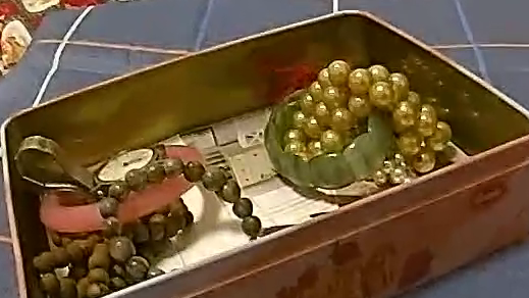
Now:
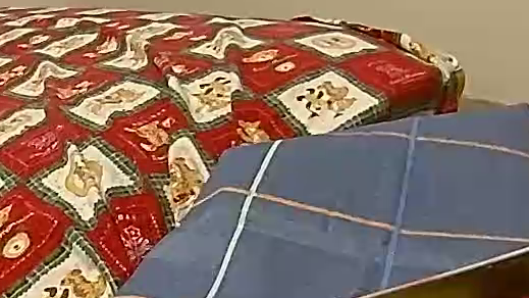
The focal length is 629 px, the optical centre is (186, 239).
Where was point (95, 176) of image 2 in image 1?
out of view
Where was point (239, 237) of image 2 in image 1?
[52, 75]
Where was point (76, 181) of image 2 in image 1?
out of view
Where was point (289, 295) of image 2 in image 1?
hidden
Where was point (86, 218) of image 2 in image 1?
out of view
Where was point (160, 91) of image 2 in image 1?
out of view
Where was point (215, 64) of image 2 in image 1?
out of view
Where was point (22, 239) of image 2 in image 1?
out of view
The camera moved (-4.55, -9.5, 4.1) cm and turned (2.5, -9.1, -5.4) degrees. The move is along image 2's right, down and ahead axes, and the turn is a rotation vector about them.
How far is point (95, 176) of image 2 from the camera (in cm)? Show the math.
Match in image 1: out of view, so can't triangulate
Estimated depth ≈ 48.5 cm
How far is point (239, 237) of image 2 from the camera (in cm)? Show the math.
Match in image 1: (52, 75)
Lens distortion: too large to triangulate
Estimated depth ≈ 37.5 cm
